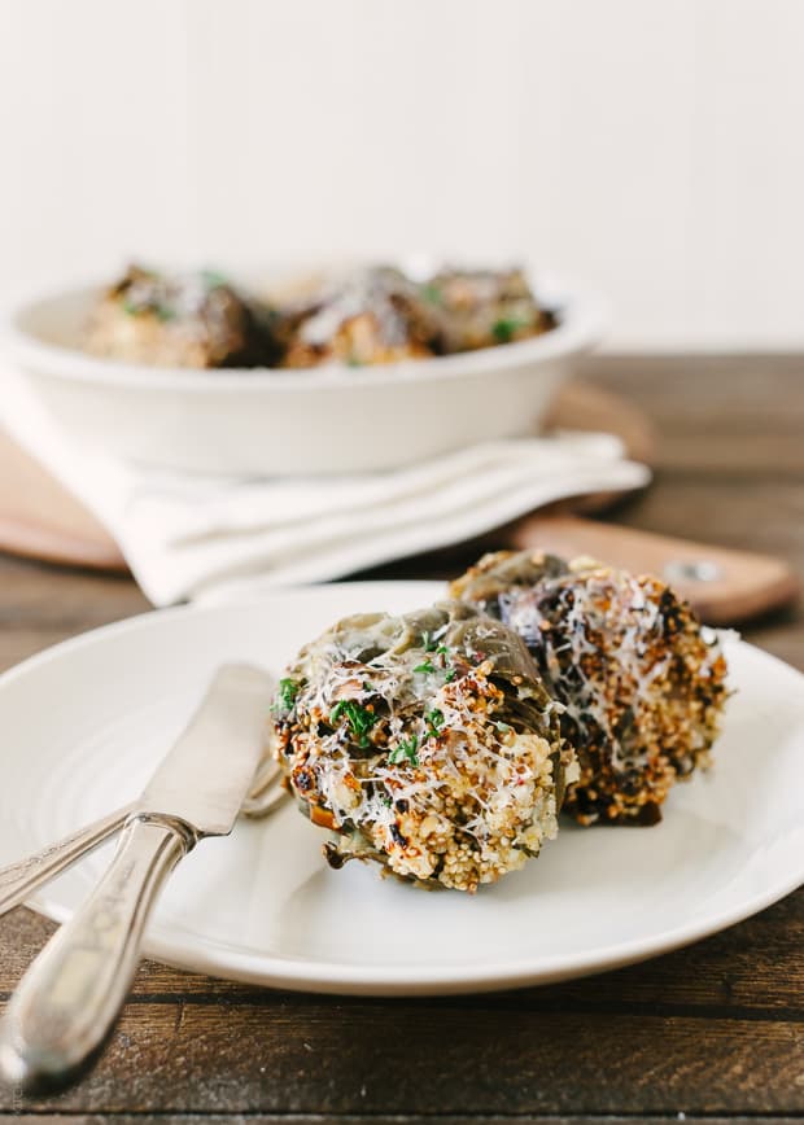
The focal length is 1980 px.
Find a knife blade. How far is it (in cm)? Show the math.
Pixel: (204, 760)
Edges: (182, 819), (257, 668)
Size in the image = sqrt((257 - 182)^2 + (819 - 668)^2) = 169 px
Physical size ≈ 5.2 cm
Depth = focal length * physical size / size in the image = 1980 * 5.2 / 169 = 60.9 cm
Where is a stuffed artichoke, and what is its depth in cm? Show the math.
Pixel: (424, 745)
Edges: (297, 657), (554, 834)
Size in the image = sqrt((554 - 297)^2 + (834 - 657)^2) = 312 px
Physical size ≈ 8.7 cm
Depth = focal length * physical size / size in the image = 1980 * 8.7 / 312 = 55.2 cm
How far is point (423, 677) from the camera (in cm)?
56.3
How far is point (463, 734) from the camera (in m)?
0.548
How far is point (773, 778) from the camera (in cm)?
61.9
